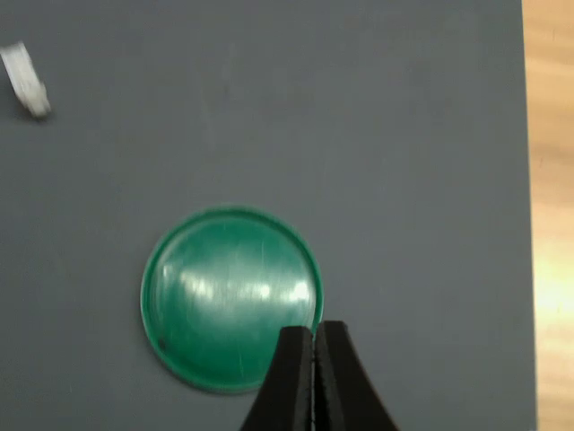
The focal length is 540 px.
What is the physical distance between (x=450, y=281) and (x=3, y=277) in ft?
0.72

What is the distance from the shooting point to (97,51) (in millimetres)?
303

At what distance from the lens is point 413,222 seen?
29.2 centimetres

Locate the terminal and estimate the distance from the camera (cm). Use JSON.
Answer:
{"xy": [24, 82], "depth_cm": 26.7}

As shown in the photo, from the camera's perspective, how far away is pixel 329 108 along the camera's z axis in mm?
309

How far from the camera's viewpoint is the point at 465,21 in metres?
0.34

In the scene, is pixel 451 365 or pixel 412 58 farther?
pixel 412 58

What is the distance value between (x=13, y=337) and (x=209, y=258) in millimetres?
95

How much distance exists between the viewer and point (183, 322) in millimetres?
259

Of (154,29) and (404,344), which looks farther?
(154,29)

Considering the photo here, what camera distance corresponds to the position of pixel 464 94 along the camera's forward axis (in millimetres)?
321

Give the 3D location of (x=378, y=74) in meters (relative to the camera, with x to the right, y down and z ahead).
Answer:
(0.053, -0.082, 0.319)

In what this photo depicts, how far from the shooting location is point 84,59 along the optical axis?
301mm

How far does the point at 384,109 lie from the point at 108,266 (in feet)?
0.57

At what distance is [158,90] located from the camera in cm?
30.0

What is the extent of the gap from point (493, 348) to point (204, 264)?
15.1cm

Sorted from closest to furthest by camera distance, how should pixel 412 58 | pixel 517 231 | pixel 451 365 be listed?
pixel 451 365
pixel 517 231
pixel 412 58

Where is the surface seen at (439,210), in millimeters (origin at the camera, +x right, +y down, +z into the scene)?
(83, -3, 296)
